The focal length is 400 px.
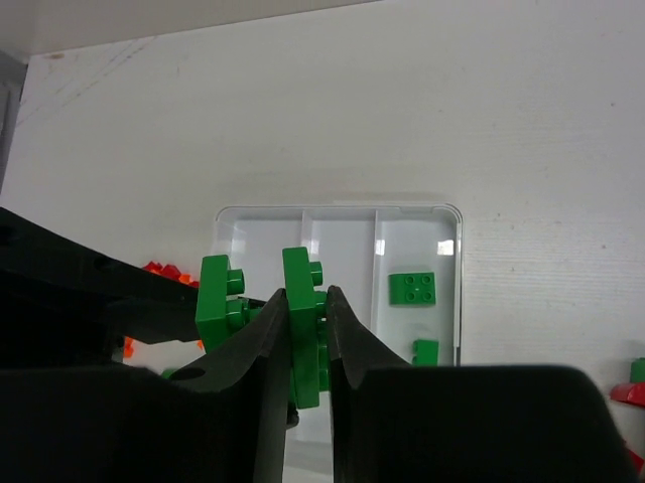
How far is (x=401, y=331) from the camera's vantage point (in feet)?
1.36

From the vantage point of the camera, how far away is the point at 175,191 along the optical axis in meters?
0.53

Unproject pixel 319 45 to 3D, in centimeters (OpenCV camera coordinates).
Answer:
(-0.6, -25.9, 51.6)

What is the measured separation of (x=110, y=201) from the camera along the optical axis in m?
0.55

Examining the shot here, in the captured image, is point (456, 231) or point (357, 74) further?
point (357, 74)

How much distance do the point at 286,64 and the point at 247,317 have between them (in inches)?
18.35

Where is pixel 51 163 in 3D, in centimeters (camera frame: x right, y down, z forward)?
(-41.1, -12.2, 59.4)

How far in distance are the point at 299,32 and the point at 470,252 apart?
36.2 cm

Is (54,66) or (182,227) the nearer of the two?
(182,227)

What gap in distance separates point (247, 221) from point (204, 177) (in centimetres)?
9.5

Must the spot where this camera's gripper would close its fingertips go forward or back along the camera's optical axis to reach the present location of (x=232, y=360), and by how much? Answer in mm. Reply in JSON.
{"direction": "back", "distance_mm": 68}

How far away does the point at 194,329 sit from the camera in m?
0.19

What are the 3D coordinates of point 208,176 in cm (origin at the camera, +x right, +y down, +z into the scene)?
(-15.2, -8.9, 52.0)

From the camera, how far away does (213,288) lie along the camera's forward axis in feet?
0.46

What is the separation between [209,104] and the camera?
0.54 m

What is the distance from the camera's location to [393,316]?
0.42 meters

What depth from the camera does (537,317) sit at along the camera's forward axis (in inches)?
15.38

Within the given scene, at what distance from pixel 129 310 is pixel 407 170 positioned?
0.36 meters

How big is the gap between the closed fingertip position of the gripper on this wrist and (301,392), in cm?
4.2

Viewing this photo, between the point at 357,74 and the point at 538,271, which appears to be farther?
the point at 357,74

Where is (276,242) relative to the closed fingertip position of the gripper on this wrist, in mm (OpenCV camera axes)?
(-51, -22, 321)

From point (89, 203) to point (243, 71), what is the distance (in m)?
0.29

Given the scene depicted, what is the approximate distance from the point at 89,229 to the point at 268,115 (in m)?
0.30

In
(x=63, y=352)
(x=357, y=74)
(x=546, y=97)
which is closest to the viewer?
(x=63, y=352)

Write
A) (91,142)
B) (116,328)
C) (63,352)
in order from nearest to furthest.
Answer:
(63,352) → (116,328) → (91,142)

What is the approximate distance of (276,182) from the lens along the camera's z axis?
49.2cm

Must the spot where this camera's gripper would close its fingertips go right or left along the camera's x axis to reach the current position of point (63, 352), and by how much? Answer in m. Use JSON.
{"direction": "left", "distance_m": 0.098}
